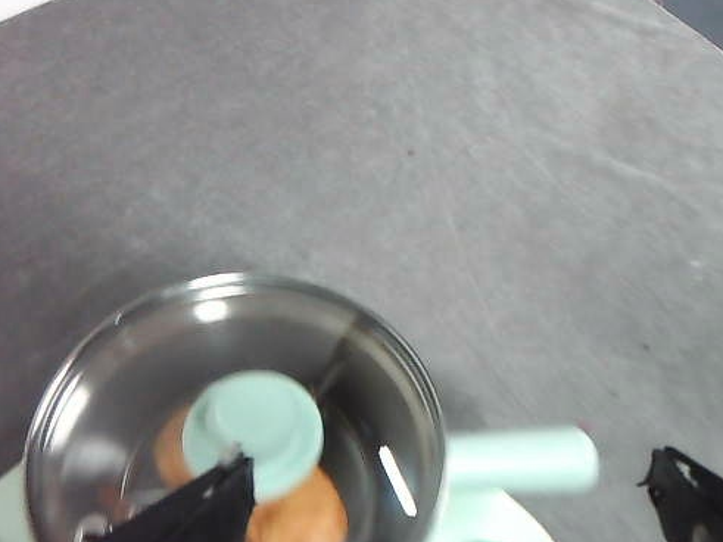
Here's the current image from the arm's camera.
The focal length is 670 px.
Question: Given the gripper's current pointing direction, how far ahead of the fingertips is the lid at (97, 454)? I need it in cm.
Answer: 11.8

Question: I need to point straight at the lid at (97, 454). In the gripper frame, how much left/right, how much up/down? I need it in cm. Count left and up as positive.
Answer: [13.8, -7.1]

